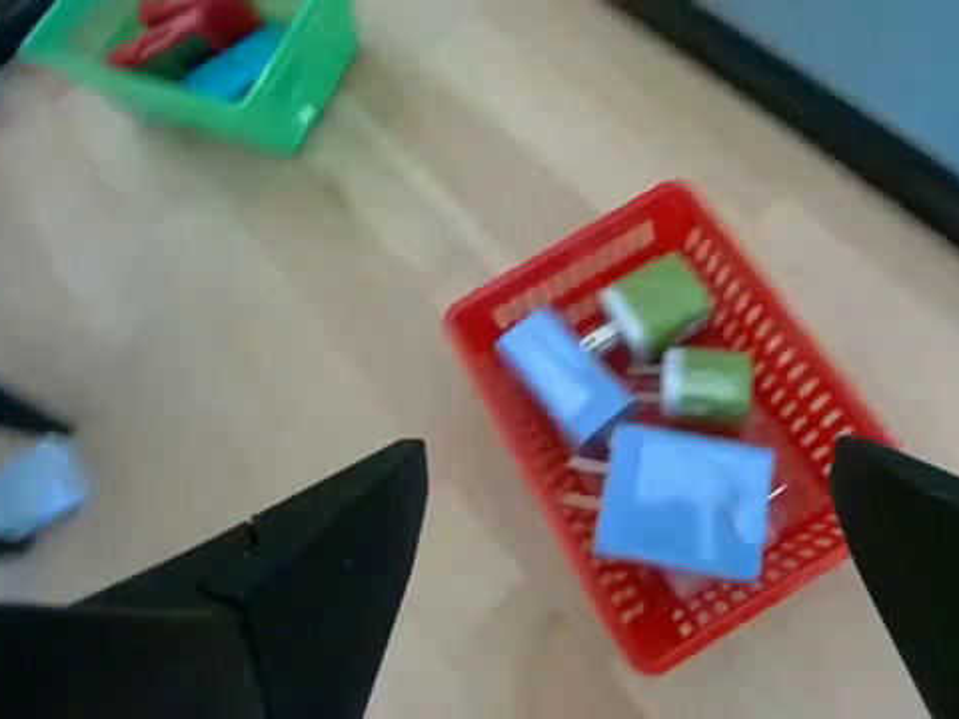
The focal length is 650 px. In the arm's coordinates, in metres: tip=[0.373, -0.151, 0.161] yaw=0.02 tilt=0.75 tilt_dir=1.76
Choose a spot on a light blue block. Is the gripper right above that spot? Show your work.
Light blue block: at (688, 480)
Where the gripper would land: (664, 541)
Gap right in the image ≈ 0.009 m
Gap up in the image ≈ 0.021 m
Image right, in the arm's axes = (cos(yaw), sin(yaw)) = (cos(0.02), sin(0.02)) = (1.000, 0.020)
Image up, in the arm's axes = (-sin(yaw), cos(yaw)) = (-0.020, 1.000)
Move = gap right × image right + gap up × image up = 0.009 × (1.000, 0.020) + 0.021 × (-0.020, 1.000) = (0.009, 0.021) m
Goal = tip + move = (0.373, -0.151) + (0.009, 0.021) = (0.382, -0.130) m
Distance to move = √(0.009² + 0.021²) = 0.023 m
Lined up (within 0.02 m)? 0.023 ≥ 0.02, so no
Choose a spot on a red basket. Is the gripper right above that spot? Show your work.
Red basket: at (666, 628)
Where the gripper would land: (664, 541)
Gap right in the image ≈ -0.002 m
Gap up in the image ≈ -0.027 m
Image right, in the arm's axes = (cos(yaw), sin(yaw)) = (cos(0.02), sin(0.02)) = (1.000, 0.020)
Image up, in the arm's axes = (-sin(yaw), cos(yaw)) = (-0.020, 1.000)
Move = gap right × image right + gap up × image up = -0.002 × (1.000, 0.020) + (-0.027) × (-0.020, 1.000) = (-0.001, -0.027) m
Goal = tip + move = (0.373, -0.151) + (-0.001, -0.027) = (0.372, -0.178) m
Distance to move = √((-0.001)² + (-0.027)²) = 0.027 m
Lined up (within 0.02 m)? 0.027 ≥ 0.02, so no
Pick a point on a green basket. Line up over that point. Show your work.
Green basket: at (288, 90)
Where the gripper would land: (664, 541)
Gap right in the image ≈ -0.186 m
Gap up in the image ≈ 0.234 m
Image right, in the arm's axes = (cos(yaw), sin(yaw)) = (cos(0.02), sin(0.02)) = (1.000, 0.020)
Image up, in the arm's axes = (-sin(yaw), cos(yaw)) = (-0.020, 1.000)
Move = gap right × image right + gap up × image up = -0.186 × (1.000, 0.020) + 0.234 × (-0.020, 1.000) = (-0.191, 0.230) m
Goal = tip + move = (0.373, -0.151) + (-0.191, 0.230) = (0.182, 0.079) m
Distance to move = √((-0.191)² + 0.230²) = 0.299 m
Already lined up (within 0.02 m)? 0.299 ≥ 0.02, so no
